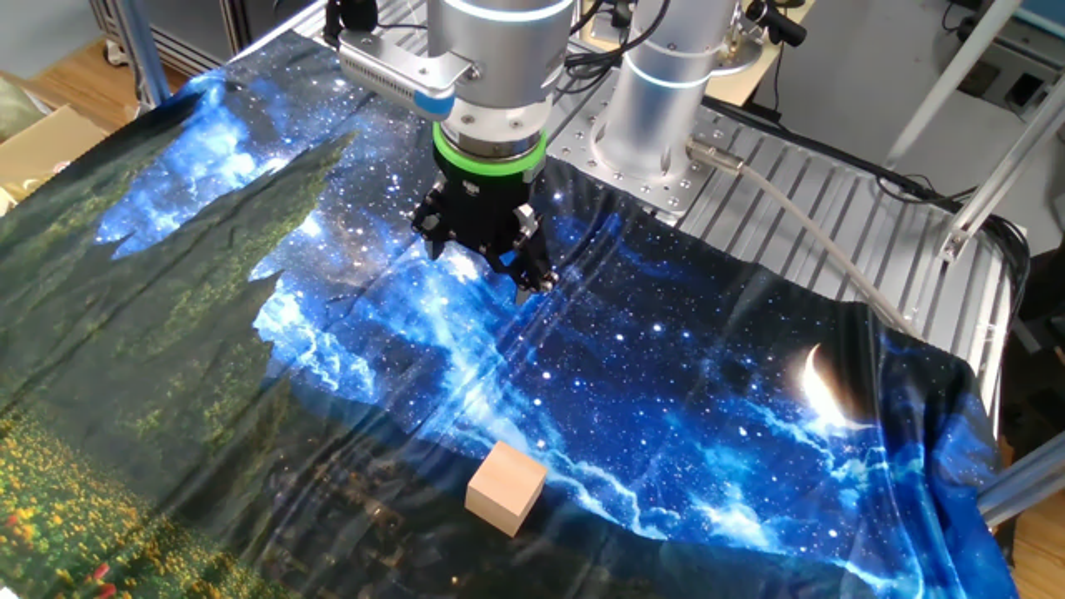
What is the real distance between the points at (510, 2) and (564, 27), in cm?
5.7
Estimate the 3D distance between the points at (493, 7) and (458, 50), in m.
0.04
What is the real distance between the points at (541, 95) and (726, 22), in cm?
54.2
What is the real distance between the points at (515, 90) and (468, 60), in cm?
3.8
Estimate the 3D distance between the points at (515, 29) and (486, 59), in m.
0.03
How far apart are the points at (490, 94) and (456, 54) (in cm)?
3.4
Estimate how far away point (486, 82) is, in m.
0.50
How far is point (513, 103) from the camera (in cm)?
52.0
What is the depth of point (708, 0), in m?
0.92
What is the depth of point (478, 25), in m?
0.47
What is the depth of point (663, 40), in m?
0.97
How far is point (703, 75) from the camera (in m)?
1.02
